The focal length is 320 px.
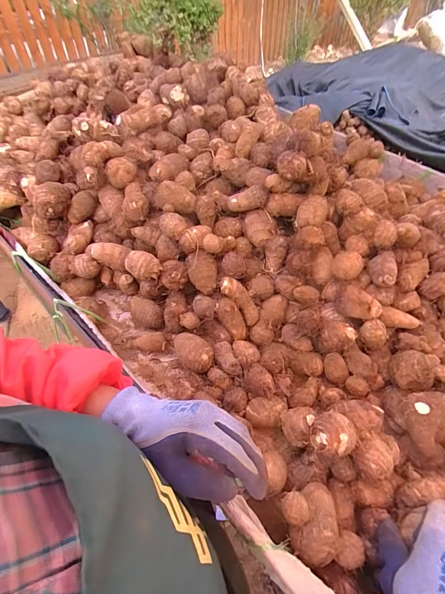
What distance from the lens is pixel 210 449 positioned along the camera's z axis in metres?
0.28

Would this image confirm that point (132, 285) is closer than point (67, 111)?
Yes

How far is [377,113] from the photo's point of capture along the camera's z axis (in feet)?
6.13

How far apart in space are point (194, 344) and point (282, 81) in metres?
2.26

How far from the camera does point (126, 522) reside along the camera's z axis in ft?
0.62

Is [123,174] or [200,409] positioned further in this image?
[123,174]

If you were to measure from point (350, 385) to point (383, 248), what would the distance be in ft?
0.75

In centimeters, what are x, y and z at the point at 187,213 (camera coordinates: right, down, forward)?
(-6.1, -14.5, 56.6)

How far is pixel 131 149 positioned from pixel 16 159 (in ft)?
1.13

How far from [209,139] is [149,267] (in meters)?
0.30

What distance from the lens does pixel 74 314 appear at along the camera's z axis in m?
0.51

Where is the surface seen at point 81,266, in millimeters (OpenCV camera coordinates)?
(-235, -52, 537)

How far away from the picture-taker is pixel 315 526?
33.7cm

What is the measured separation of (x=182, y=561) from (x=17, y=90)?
1.27 m

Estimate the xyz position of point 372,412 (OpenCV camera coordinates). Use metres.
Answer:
(0.181, 0.140, 0.394)

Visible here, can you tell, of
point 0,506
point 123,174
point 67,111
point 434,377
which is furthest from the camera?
point 67,111

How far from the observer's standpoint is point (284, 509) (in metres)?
0.34

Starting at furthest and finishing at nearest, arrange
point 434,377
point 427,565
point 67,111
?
point 67,111 > point 434,377 > point 427,565

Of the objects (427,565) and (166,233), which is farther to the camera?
(166,233)

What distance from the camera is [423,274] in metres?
0.52

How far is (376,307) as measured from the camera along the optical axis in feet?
1.62

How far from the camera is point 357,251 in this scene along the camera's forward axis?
1.726ft

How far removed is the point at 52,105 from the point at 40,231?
42.8 cm
